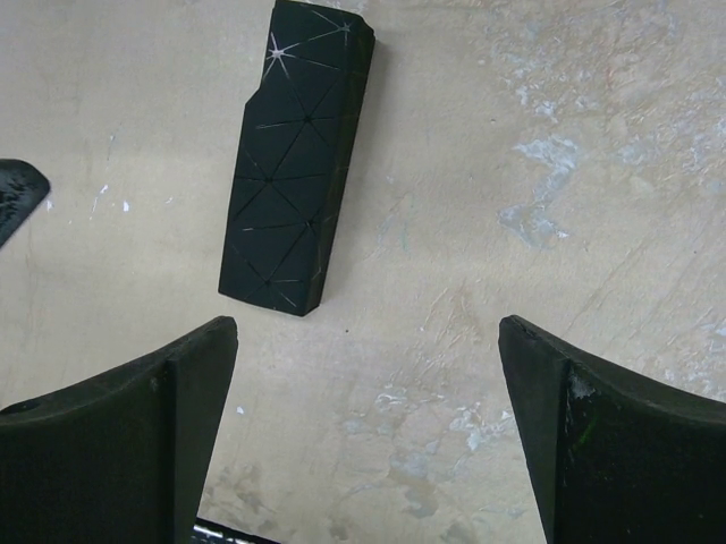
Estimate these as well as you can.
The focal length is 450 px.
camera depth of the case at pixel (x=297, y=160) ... 23.5 centimeters
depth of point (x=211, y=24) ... 27.5 centimeters
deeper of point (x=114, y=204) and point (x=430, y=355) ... point (x=114, y=204)
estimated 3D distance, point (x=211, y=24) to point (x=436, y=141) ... 16.1 centimeters
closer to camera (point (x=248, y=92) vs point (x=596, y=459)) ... point (x=596, y=459)
